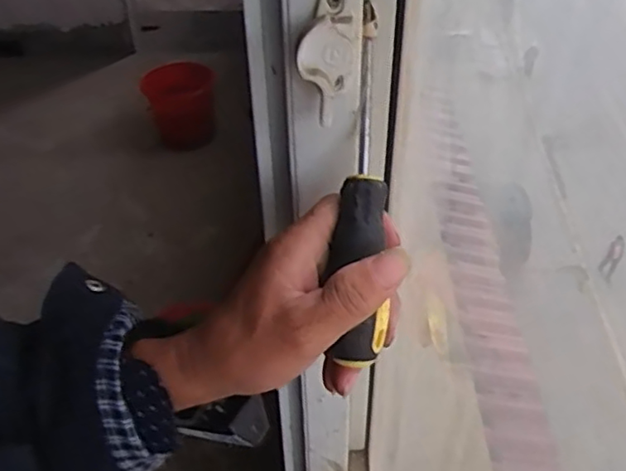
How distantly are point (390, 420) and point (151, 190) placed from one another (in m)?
2.122

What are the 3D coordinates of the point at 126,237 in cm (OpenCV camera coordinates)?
(-80.7, 0.9, 269.8)

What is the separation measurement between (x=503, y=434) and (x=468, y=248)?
0.641 metres

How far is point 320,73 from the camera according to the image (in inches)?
12.55

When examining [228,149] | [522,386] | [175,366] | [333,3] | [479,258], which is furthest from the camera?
[228,149]

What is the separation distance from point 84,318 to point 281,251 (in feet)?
0.470

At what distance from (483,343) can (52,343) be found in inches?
58.38

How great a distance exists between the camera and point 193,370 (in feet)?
1.143

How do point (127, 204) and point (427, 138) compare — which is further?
point (127, 204)

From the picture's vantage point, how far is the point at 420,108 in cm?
217.4

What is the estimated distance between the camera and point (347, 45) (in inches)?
12.40

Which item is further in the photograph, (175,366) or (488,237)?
(488,237)

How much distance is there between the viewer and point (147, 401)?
1.169 ft

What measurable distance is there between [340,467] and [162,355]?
1.070 ft

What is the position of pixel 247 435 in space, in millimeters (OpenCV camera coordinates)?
(-43, 132, 411)

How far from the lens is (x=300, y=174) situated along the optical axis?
38.8 centimetres

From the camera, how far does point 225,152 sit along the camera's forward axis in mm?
2508

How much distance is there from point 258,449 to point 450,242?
88.5cm

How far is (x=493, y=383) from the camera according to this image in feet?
5.413

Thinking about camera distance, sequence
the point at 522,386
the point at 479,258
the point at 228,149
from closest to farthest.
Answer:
the point at 522,386 < the point at 479,258 < the point at 228,149

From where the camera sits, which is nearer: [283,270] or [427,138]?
[283,270]

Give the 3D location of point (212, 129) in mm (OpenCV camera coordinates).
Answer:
(-397, -417, 2467)

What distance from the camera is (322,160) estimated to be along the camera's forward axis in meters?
0.382
